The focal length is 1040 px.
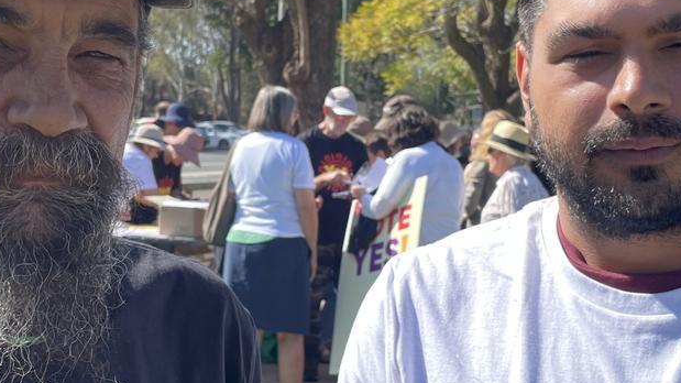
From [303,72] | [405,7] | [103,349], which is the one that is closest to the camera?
[103,349]

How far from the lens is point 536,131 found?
67.6 inches

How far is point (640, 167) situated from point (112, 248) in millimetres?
827

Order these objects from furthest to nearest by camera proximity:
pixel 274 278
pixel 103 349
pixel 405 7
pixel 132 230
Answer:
1. pixel 405 7
2. pixel 132 230
3. pixel 274 278
4. pixel 103 349

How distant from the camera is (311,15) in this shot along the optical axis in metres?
10.9

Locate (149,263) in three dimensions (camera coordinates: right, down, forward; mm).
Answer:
(-316, 119, 1709)

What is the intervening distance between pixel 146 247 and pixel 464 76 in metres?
24.9

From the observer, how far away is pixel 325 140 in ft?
25.2

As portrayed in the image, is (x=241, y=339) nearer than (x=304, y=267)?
Yes

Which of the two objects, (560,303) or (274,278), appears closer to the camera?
(560,303)

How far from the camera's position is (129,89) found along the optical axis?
166cm

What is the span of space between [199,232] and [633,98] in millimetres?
6293

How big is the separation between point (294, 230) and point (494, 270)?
4403mm

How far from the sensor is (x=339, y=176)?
7.34 metres

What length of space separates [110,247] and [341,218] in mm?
5999

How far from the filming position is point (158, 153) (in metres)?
9.25

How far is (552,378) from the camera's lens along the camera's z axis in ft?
5.26

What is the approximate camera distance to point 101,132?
1.59 metres

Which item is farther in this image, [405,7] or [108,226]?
[405,7]

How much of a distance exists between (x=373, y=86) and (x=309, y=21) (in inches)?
1949

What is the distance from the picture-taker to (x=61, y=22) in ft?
5.02

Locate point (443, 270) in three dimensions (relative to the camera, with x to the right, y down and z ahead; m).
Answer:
(0.17, 0.13, 1.76)

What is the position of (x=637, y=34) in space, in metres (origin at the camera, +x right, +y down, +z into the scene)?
(0.44, -0.23, 1.59)
